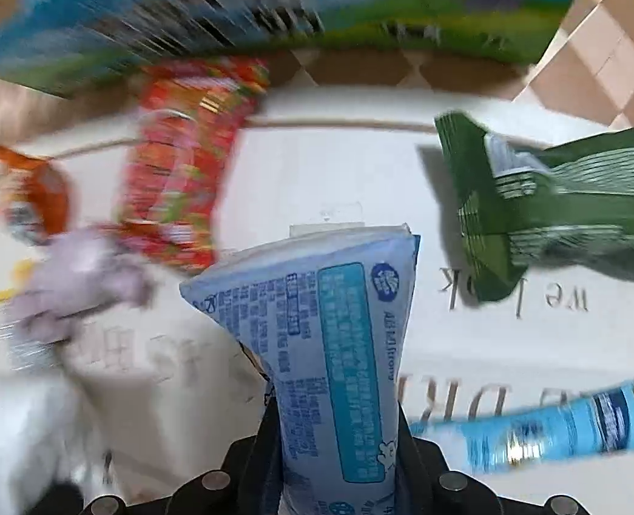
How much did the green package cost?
Can't tell from the photo.

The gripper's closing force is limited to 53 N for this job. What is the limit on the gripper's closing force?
53 N

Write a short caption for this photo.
A black gripper holds a packet above a white printed surface with other small items scattered around.

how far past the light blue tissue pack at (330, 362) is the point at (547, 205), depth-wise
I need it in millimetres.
69

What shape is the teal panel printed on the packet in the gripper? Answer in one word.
Rectangle

